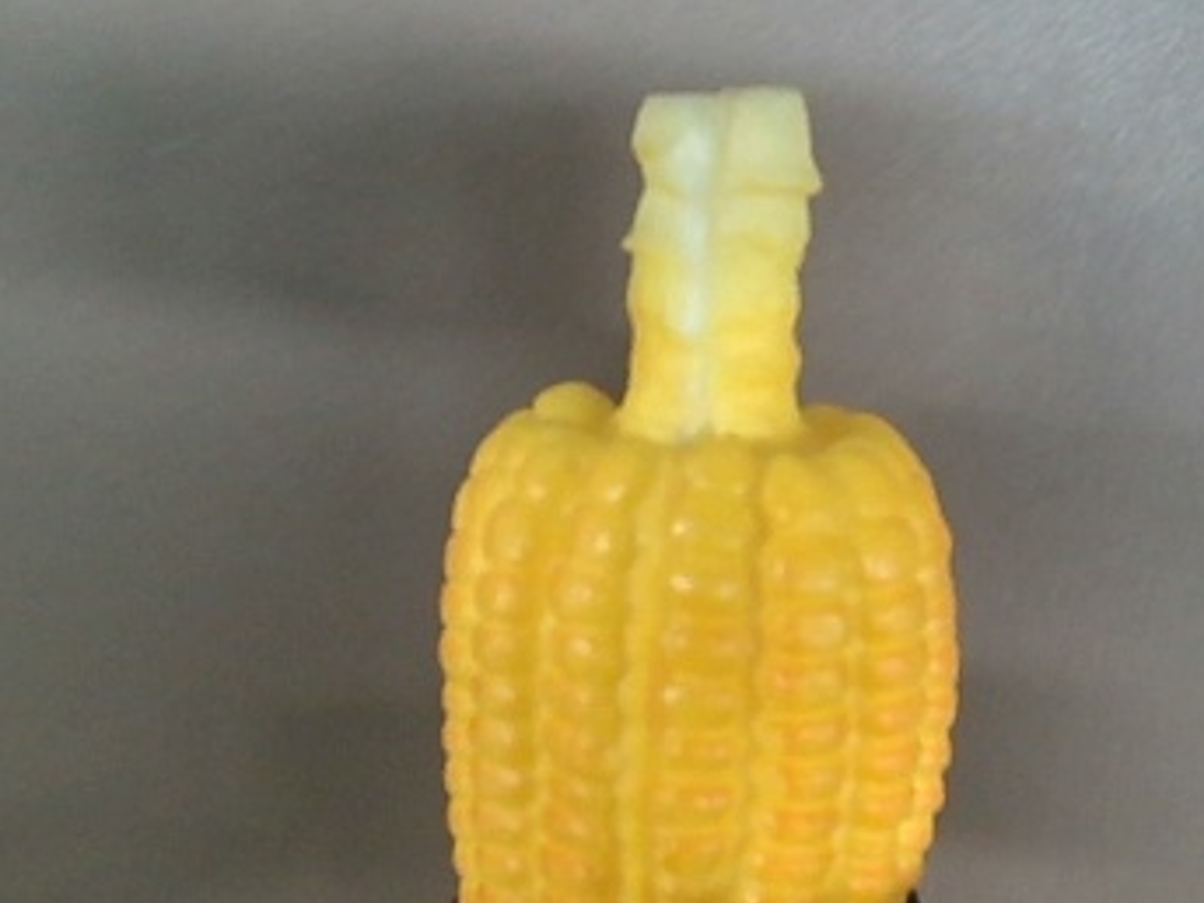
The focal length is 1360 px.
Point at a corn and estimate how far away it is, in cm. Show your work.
Location: (694, 579)
Edge pixels: (446, 668), (953, 668)
Span in pixels = 953 - 446 = 507 px
True span ≈ 4.7 cm
Distance from the camera = focal length · true span / span in pixels = 1360 · 4.7 / 507 = 12.6 cm
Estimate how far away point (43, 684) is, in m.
0.201
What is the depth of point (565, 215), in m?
0.183
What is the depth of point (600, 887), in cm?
12.2
